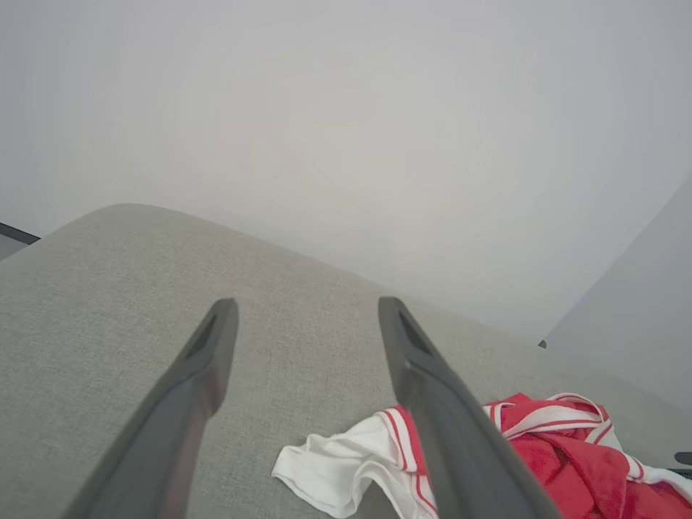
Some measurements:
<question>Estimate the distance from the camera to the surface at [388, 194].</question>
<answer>71.3 centimeters</answer>
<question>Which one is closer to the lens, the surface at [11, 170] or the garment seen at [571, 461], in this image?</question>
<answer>The garment seen at [571, 461]</answer>
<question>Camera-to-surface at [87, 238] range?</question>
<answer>38.2 centimeters</answer>
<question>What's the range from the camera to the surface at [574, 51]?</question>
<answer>57.2 centimeters</answer>
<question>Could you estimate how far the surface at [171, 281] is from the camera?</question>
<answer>36.5 centimeters</answer>
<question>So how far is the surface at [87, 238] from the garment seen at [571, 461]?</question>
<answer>52.5 centimeters</answer>
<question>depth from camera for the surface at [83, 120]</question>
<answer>65.7 centimeters</answer>
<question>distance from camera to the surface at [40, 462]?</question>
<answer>20.0 centimeters</answer>
